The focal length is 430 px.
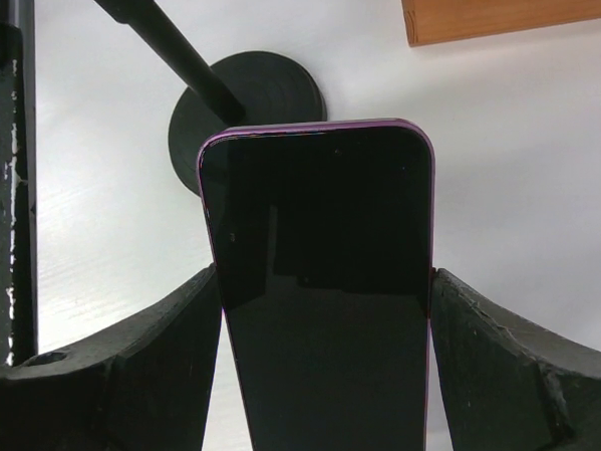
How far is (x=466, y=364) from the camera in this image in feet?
0.343

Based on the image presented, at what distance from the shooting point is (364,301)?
14.1cm

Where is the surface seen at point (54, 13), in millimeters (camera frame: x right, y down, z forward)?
(-225, -194, 414)

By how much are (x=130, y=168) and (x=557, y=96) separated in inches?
11.42

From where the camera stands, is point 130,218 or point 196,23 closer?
point 130,218

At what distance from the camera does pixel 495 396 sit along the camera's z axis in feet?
0.282

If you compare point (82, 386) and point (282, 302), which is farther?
point (282, 302)

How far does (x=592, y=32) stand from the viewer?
24.4cm

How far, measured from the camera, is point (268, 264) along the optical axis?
14.1cm

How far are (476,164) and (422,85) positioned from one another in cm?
6.3

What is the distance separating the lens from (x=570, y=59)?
24.4cm

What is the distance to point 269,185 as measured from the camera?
132 millimetres

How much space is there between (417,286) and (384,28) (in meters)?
0.219

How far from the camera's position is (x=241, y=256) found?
0.464 ft

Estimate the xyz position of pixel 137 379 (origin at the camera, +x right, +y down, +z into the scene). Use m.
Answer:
(-0.030, 0.028, 0.082)

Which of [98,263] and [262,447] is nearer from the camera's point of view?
[262,447]

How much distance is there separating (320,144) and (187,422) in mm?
81

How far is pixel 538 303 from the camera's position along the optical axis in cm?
21.5

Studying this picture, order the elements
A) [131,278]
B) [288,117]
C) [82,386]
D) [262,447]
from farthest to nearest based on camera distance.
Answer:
[131,278] > [288,117] > [262,447] > [82,386]

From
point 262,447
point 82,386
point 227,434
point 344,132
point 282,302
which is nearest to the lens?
point 82,386

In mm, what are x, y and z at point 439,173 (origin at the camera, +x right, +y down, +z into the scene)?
(83, -31, 251)

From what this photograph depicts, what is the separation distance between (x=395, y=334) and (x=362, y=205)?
0.047 meters

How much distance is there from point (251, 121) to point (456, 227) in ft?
0.481
